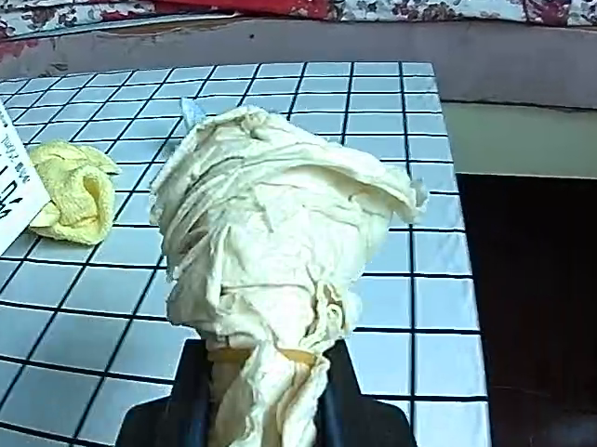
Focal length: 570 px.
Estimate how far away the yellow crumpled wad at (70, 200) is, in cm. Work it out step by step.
Actual span ≈ 5.8 cm
Endpoints: (68, 243), (74, 144)
Span in pixels = √((74 − 68)² + (243 − 144)²) = 99 px
Depth = focal length × actual span / span in pixels = 570 × 5.8 / 99 = 33.4 cm
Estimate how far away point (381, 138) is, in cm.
40.0
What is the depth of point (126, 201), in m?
0.369
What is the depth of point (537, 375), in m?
0.702
